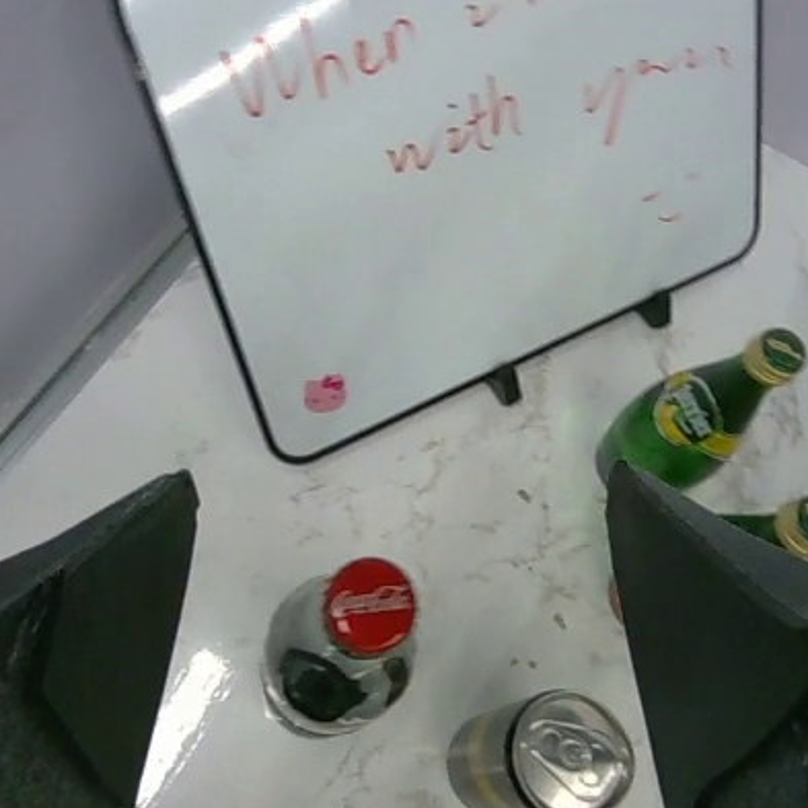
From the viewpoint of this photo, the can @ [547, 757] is 346 mm away.
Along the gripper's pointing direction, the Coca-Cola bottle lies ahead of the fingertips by 16 mm.
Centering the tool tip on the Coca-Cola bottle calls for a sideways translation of 12 mm left.
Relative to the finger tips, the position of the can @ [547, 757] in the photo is lower.
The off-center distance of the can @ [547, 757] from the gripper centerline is 63 mm right.
